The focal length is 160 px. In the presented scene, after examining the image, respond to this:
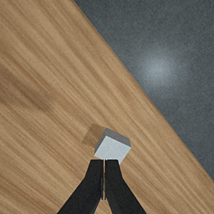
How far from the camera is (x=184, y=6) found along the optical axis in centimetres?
92.8

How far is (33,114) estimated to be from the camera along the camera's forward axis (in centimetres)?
18.5

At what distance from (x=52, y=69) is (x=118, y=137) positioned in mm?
103

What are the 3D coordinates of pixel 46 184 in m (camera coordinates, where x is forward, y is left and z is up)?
(0.222, 0.084, -0.107)

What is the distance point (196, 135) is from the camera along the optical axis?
1.229 meters

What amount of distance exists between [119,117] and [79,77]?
0.063 m

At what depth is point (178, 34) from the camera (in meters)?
0.981

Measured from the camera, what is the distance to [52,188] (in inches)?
8.85

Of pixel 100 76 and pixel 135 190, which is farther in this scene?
pixel 135 190

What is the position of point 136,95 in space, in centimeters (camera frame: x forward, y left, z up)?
(17.6, -3.3, 1.3)

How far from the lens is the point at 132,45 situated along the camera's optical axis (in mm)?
1006

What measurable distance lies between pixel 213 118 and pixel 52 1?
1337 mm

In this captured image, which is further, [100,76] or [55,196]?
[55,196]

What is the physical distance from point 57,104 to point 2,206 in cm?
18.9

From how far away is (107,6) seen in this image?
93.2 centimetres

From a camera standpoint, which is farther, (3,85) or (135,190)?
(135,190)

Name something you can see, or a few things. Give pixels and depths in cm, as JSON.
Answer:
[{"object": "block", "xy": [112, 146], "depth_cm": 17.7}]

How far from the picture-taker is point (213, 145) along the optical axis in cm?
125.9
